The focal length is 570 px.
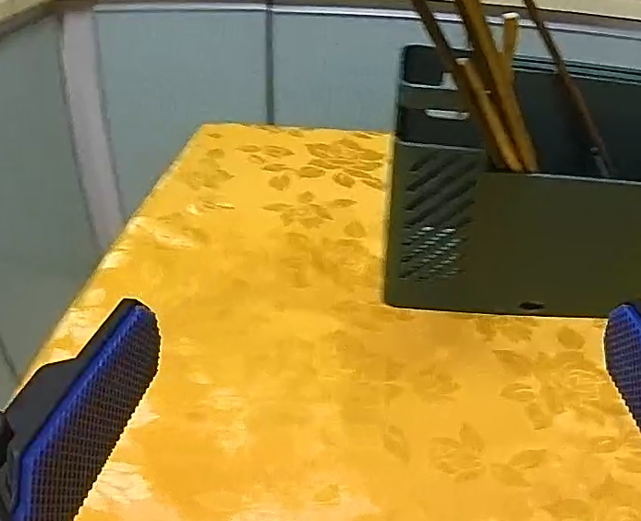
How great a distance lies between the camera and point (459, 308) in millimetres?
386

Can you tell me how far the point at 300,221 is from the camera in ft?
1.568

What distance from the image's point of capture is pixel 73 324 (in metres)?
0.370

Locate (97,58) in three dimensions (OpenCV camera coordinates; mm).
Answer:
(-459, -385, 1036)

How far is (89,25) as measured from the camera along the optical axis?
3.262 ft

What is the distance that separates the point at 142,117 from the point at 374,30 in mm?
504

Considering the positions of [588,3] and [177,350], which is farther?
[588,3]

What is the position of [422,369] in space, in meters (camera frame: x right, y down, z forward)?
(0.062, 0.069, 0.346)

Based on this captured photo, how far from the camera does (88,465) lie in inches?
3.51

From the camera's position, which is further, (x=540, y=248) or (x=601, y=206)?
(x=540, y=248)

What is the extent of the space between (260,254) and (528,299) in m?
0.201

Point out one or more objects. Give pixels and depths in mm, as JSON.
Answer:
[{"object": "yellow flowered tablecloth", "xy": [379, 462], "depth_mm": 293}, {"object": "dark green utensil holder", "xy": [540, 235], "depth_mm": 338}]

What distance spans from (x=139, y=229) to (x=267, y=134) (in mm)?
208

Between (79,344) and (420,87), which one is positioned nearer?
(420,87)

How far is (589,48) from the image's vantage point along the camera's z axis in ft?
3.027

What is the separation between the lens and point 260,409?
0.323 meters

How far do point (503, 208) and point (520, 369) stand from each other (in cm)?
10.4

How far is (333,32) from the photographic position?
96.0cm
